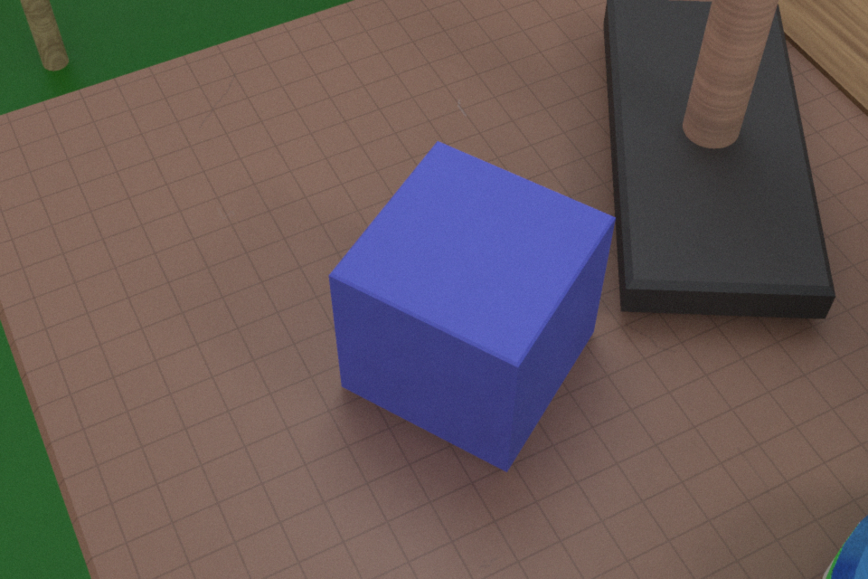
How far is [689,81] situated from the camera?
0.378 meters

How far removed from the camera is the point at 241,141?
1.266 feet

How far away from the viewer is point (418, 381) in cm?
30.3

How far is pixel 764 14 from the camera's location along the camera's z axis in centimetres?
32.0

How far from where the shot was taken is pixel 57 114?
0.393 metres

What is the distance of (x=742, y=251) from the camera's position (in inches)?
13.27

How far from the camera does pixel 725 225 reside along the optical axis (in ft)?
1.124

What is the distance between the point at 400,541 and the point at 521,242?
82 millimetres

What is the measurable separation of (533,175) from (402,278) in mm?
104

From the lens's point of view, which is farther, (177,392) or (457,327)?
(177,392)

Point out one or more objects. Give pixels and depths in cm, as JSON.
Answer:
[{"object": "cube", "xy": [469, 301], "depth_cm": 28.3}]

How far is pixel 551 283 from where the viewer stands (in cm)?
28.6

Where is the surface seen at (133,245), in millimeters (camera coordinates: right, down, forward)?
(-92, -13, 360)

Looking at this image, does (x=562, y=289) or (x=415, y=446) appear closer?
(x=562, y=289)

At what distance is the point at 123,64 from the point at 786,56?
103.6 cm

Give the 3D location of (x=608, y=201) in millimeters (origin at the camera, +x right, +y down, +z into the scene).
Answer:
(55, -28, 371)

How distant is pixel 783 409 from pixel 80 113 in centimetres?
24.3

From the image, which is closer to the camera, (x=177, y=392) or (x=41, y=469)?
(x=177, y=392)
